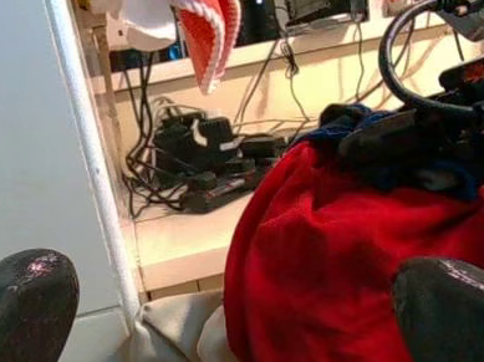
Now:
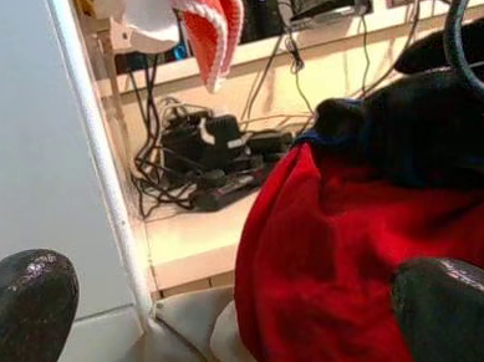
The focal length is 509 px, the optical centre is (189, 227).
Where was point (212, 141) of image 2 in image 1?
[204, 142]
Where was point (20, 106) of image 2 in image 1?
[10, 99]
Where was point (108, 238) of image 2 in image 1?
[96, 237]
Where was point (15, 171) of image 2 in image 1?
[3, 165]
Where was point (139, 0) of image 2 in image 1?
out of view
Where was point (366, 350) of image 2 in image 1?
[356, 359]
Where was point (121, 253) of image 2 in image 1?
[109, 252]
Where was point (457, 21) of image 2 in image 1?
moved
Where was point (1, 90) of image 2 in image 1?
out of view
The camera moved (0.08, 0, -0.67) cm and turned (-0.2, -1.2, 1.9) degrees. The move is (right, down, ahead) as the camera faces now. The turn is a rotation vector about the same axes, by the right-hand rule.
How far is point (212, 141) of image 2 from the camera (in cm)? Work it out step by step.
Match in image 1: (204, 142)
Lens distortion: small
With the camera's turn undone = (204, 142) rotated by (0.2, 1.2, -1.9) degrees = (212, 139)
Parallax in y = 139 - 141 = -2 px, too small to triangulate
Depth ≈ 100.2 cm
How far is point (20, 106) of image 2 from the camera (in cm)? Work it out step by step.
Match in image 1: (10, 99)
Lens distortion: small
With the camera's turn undone = (10, 99) rotated by (0.2, 1.2, -1.9) degrees = (18, 104)
Parallax in x = 18 - 20 = -2 px, too small to triangulate
Depth ≈ 33.2 cm
